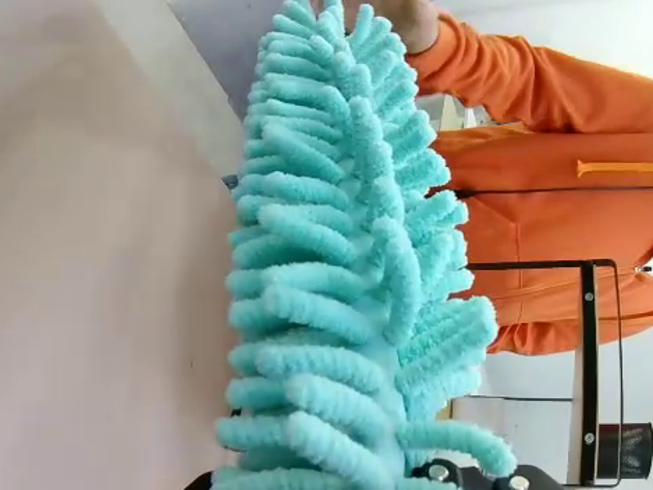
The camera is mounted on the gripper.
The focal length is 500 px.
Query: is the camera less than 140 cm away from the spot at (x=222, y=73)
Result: no
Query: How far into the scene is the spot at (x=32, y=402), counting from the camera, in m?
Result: 0.287 m
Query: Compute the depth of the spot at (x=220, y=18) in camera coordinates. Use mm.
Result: 1870 mm
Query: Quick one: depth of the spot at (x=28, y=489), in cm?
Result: 26.8 cm
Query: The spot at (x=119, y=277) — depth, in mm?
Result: 376 mm
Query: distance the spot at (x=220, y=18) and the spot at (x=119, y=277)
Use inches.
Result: 70.3 in
